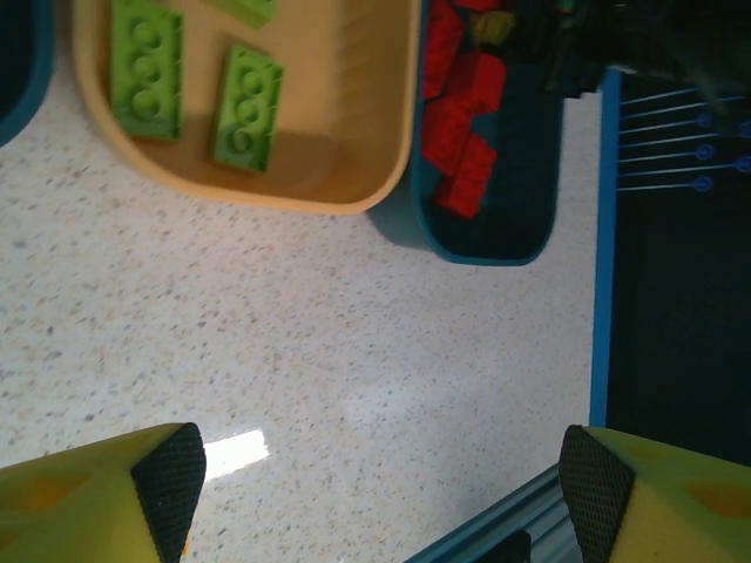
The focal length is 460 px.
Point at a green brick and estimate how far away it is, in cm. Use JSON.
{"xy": [147, 29], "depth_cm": 22.1}
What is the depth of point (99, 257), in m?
0.226
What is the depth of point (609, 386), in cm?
63.0
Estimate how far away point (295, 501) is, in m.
0.310
